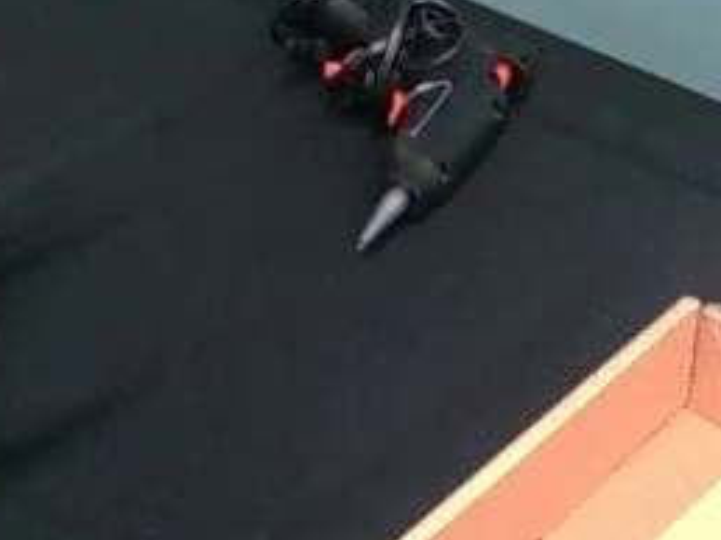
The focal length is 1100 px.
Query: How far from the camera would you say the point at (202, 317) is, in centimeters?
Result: 38.1
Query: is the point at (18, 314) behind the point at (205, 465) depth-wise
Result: yep
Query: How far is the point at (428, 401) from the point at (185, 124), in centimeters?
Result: 19.3
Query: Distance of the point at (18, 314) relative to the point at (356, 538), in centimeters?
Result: 16.0
